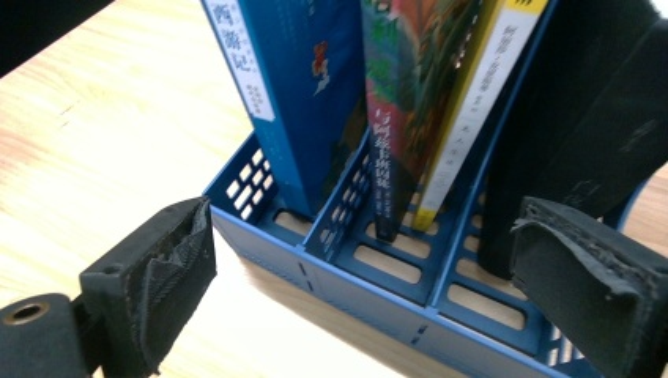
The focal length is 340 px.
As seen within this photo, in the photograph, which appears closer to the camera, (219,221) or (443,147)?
(443,147)

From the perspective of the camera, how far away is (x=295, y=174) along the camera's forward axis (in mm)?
261

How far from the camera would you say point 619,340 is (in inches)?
2.40

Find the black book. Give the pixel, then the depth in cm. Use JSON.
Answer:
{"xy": [583, 126], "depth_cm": 14.3}

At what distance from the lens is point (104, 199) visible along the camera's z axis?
353 millimetres

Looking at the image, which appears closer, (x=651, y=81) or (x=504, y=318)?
(x=651, y=81)

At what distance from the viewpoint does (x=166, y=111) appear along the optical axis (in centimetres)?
41.8

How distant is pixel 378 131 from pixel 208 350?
0.701 ft

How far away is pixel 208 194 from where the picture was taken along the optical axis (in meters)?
0.240

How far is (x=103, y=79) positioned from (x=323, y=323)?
441 millimetres

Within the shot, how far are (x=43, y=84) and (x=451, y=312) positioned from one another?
58.0cm

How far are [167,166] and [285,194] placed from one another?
0.158m

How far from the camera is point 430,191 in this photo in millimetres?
246

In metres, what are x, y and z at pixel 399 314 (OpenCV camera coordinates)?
(0.039, 0.073, 0.199)

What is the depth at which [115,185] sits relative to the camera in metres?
0.362

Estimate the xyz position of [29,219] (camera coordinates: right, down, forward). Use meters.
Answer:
(-0.309, 0.032, 0.346)

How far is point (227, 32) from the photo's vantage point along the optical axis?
0.172 meters

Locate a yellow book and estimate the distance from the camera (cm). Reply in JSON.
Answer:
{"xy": [481, 103], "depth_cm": 17.0}

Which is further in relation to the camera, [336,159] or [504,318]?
[336,159]

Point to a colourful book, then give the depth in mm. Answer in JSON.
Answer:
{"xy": [408, 95], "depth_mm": 181}

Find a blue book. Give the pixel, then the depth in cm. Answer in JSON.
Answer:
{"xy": [300, 87], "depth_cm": 21.6}
